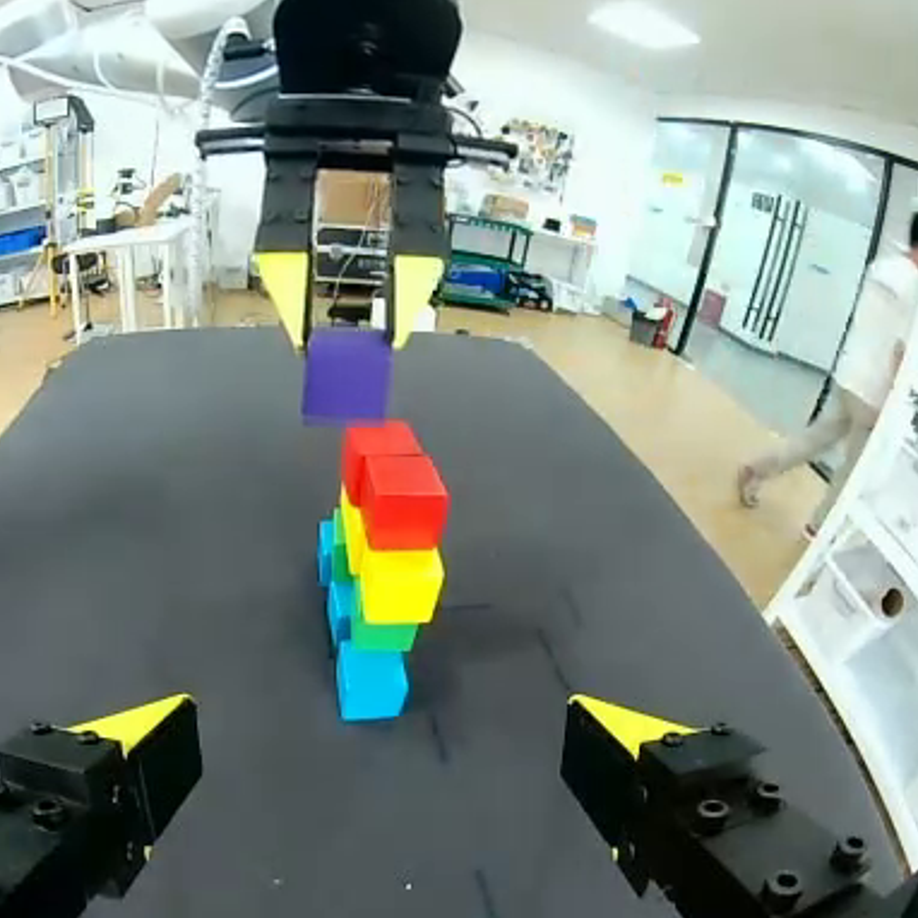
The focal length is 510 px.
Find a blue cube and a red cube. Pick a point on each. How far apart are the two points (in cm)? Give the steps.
Blue cube: pixel (371, 676), depth ≈ 23.5 cm
Red cube: pixel (402, 484), depth ≈ 20.4 cm
Difference in the image plane ≈ 9.0 cm
Depth difference = 23.5 - 20.4 = 3.1 cm
Straight-line distance = √(difference in the image plane² + depth difference²) = √(9.0² + 3.1²) = 9.5 cm
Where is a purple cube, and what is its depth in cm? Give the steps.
Position in the image: (344, 356)
Edge pixels: (306, 374), (390, 374)
Span in pixels = 390 - 306 = 84 px
Real span ≈ 3.0 cm
Distance from the camera = focal length × real span / span in pixels = 510 × 3.0 / 84 = 18.2 cm
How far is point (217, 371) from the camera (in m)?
0.548
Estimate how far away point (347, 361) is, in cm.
17.3
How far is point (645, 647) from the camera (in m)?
0.306
